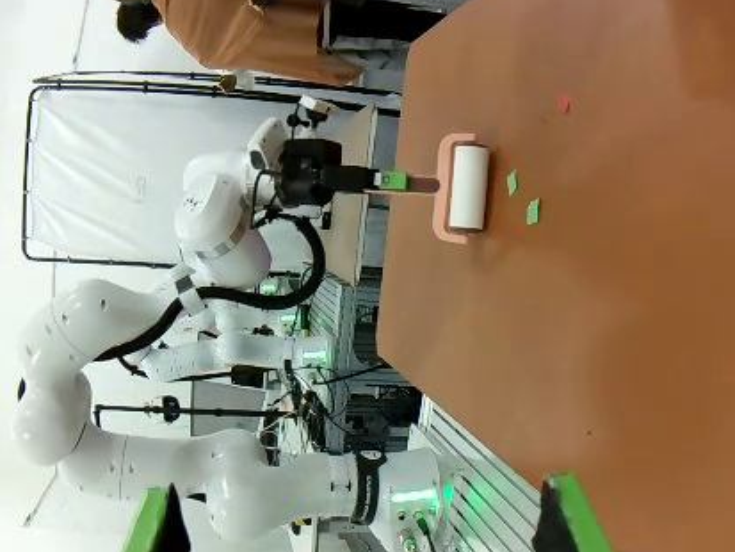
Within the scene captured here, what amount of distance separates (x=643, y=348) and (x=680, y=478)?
11.6 centimetres

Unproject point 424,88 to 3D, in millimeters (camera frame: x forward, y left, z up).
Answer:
(1207, -109, 363)

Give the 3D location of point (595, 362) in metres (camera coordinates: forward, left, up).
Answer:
(0.569, -0.212, -0.077)

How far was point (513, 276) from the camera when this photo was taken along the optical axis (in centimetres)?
76.9

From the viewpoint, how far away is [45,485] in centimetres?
308.6

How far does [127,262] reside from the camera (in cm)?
307.7

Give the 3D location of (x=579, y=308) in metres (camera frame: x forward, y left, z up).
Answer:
(0.609, -0.208, -0.030)

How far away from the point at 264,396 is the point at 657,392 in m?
2.60

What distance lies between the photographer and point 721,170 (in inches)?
16.64

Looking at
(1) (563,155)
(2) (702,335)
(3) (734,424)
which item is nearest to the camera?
(3) (734,424)

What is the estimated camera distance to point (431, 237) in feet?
3.56

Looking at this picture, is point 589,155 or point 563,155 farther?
point 563,155

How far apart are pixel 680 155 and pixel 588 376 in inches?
8.83

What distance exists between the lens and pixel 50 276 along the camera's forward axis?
3018 mm

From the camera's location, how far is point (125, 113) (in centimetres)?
300.0

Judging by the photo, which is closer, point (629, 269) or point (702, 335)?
point (702, 335)

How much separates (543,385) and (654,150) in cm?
27.6

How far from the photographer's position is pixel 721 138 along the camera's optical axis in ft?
1.39

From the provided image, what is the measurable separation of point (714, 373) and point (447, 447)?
0.59m

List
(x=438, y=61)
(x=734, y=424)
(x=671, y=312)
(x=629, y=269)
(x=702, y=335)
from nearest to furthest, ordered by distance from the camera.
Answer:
(x=734, y=424) → (x=702, y=335) → (x=671, y=312) → (x=629, y=269) → (x=438, y=61)

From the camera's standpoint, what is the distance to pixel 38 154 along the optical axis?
2918 mm

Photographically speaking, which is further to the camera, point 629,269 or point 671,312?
point 629,269

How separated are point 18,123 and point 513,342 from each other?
3031 mm
